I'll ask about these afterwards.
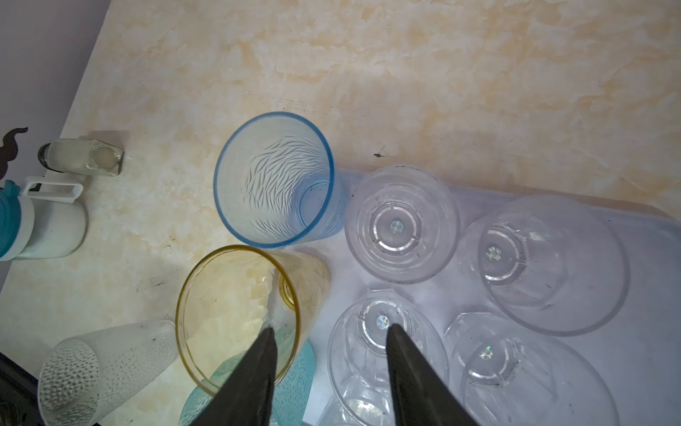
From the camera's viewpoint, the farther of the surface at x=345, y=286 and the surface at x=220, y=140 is the surface at x=220, y=140.
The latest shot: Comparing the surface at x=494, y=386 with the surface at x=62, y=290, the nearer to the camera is the surface at x=494, y=386.
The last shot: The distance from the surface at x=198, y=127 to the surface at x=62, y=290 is 31.1 centimetres.
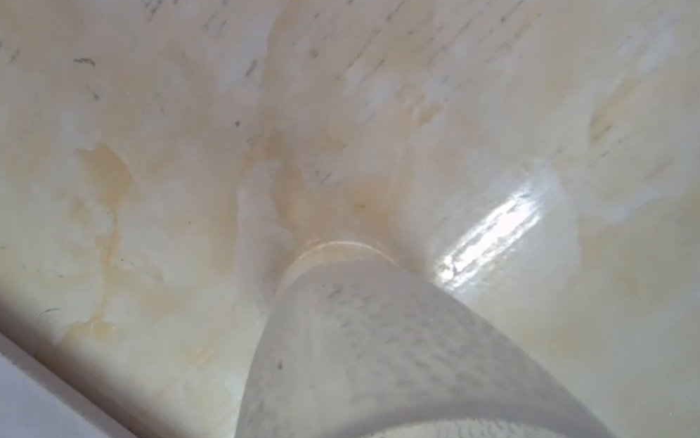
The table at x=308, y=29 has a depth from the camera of 13.5 centimetres.
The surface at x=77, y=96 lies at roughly 13.2 centimetres from the camera.
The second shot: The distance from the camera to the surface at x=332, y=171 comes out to 14.6 centimetres.
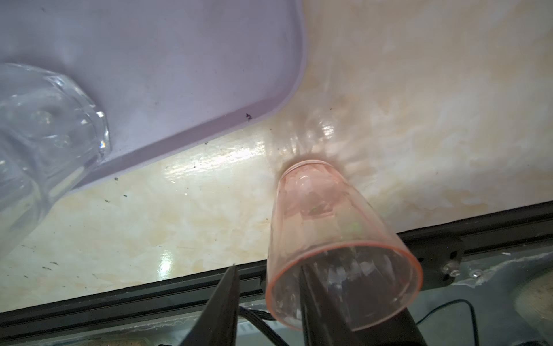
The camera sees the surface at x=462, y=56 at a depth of 11.6 centimetres.
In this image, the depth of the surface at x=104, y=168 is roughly 13.5 centimetres.
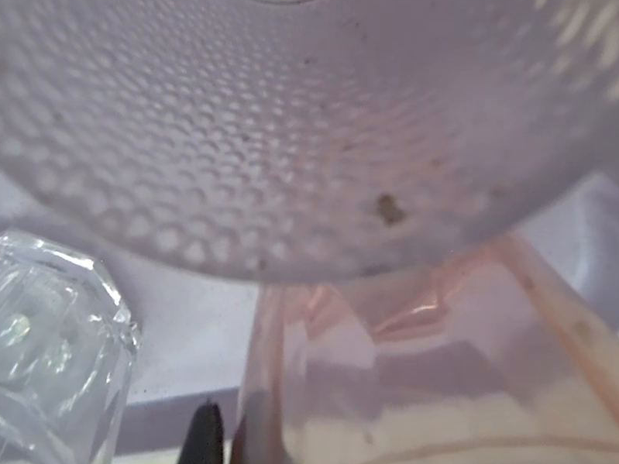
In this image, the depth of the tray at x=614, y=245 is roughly 14.1 centimetres.
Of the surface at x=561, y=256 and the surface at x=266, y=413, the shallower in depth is the surface at x=266, y=413.
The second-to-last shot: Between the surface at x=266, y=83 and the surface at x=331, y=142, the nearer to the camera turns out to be the surface at x=266, y=83.
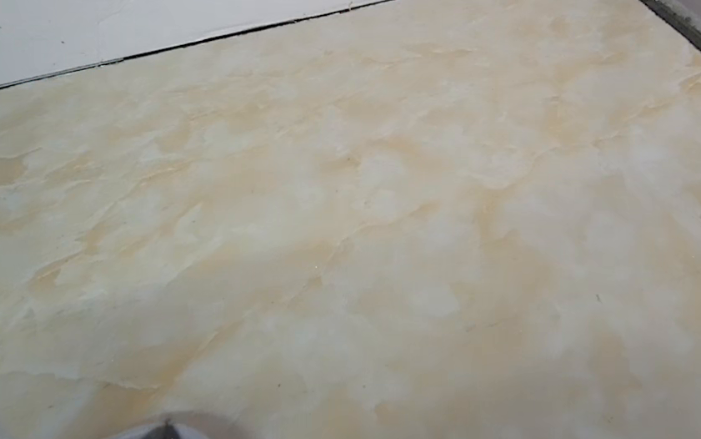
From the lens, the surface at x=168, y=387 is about 24.6 centimetres away.
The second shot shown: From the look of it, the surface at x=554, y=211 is 15.6 centimetres from the camera.
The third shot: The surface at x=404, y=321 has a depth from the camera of 16.3 centimetres.
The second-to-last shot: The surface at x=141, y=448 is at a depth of 17.2 centimetres.
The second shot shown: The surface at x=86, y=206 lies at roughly 14.1 centimetres from the camera.
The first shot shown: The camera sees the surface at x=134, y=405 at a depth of 30.5 centimetres.
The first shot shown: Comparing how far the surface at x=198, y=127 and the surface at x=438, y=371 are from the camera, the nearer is the surface at x=438, y=371.
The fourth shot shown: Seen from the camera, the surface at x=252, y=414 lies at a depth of 9.3 centimetres.
